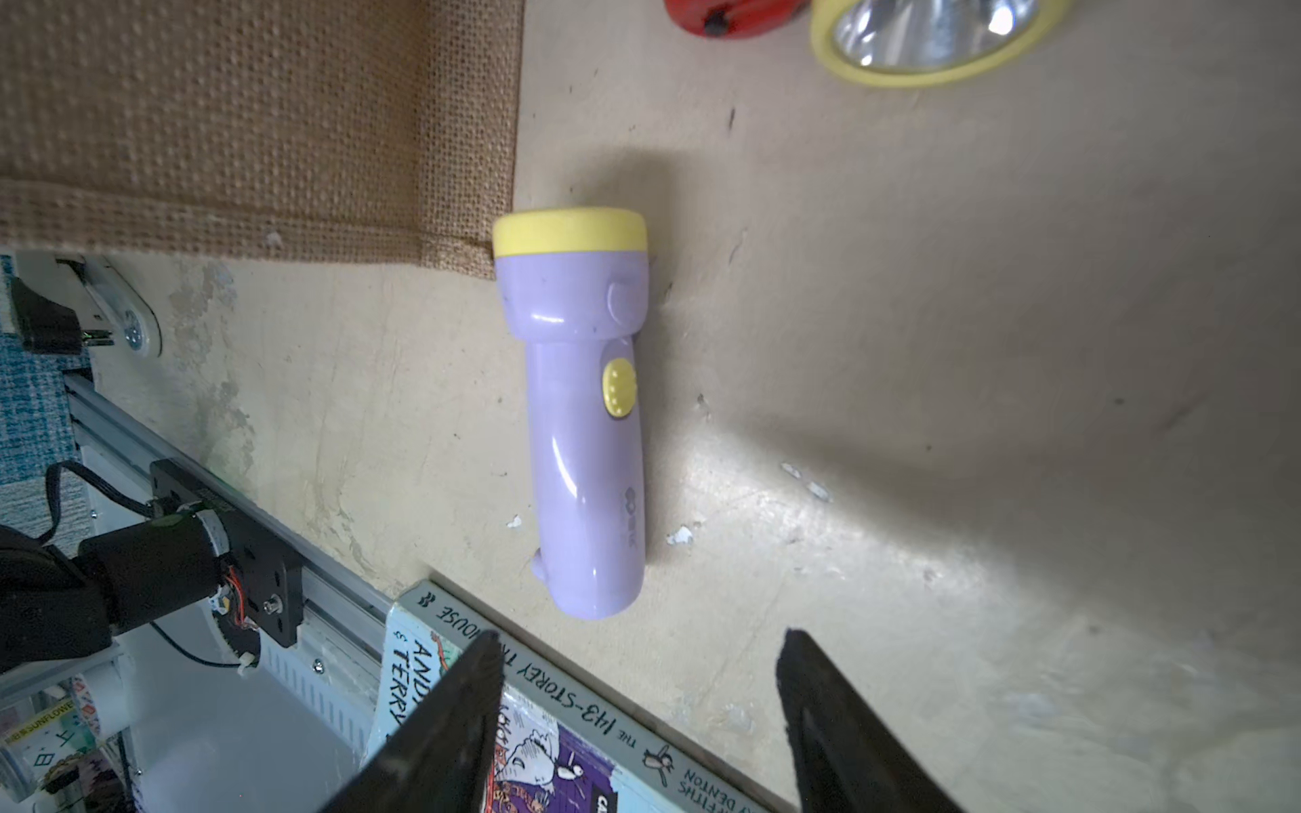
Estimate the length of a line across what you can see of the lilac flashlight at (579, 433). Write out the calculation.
True size ~ 11.8 cm
Endpoints: (568, 208), (589, 619)
Size in the image = sqrt((589 - 568)**2 + (619 - 208)**2) = 412 px
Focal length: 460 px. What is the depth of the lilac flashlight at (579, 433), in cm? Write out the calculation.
Depth = focal length * true size / size in the image = 460 * 11.8 / 412 = 13.2 cm
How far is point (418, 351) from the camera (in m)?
0.214
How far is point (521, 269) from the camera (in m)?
0.121
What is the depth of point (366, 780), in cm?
6.0
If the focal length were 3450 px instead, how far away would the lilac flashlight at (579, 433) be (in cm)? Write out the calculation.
Depth = focal length * true size / size in the image = 3450 * 11.8 / 412 = 98.8 cm
